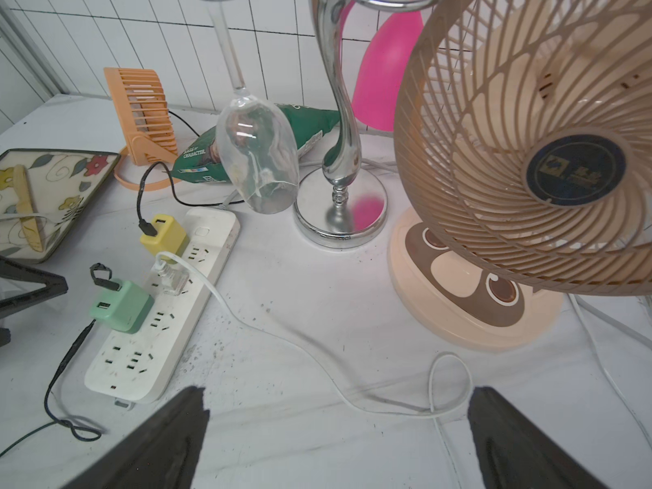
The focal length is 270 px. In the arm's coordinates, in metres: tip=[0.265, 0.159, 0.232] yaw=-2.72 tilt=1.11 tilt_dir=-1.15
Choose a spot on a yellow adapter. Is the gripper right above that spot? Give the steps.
Yellow adapter: at (164, 234)
Where the gripper would land: (342, 444)
Error right in the picture ≈ -0.209 m
Error up in the picture ≈ 0.181 m
Picture right, in the arm's axes = (cos(yaw), sin(yaw)) = (cos(-2.72), sin(-2.72)) = (-0.912, -0.409)
Picture up, in the arm's axes = (-sin(yaw), cos(yaw)) = (0.409, -0.912)
Move = error right · picture right + error up · picture up = -0.209 · (-0.912, -0.409) + 0.181 · (0.409, -0.912) = (0.265, -0.080) m
New position = tip + move = (0.265, 0.159) + (0.265, -0.080) = (0.530, 0.079) m
Distance to move = √(0.265² + (-0.080)²) = 0.277 m
Lined up (within 0.02 m)? 0.277 ≥ 0.02, so no
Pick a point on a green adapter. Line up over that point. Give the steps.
Green adapter: at (122, 306)
Where the gripper would land: (342, 444)
Error right in the picture ≈ -0.223 m
Error up in the picture ≈ 0.102 m
Picture right, in the arm's axes = (cos(yaw), sin(yaw)) = (cos(-2.72), sin(-2.72)) = (-0.912, -0.409)
Picture up, in the arm's axes = (-sin(yaw), cos(yaw)) = (0.409, -0.912)
Move = error right · picture right + error up · picture up = -0.223 · (-0.912, -0.409) + 0.102 · (0.409, -0.912) = (0.245, -0.002) m
New position = tip + move = (0.265, 0.159) + (0.245, -0.002) = (0.510, 0.157) m
Distance to move = √(0.245² + (-0.002)²) = 0.245 m
Already lined up (within 0.02 m)? 0.245 ≥ 0.02, so no
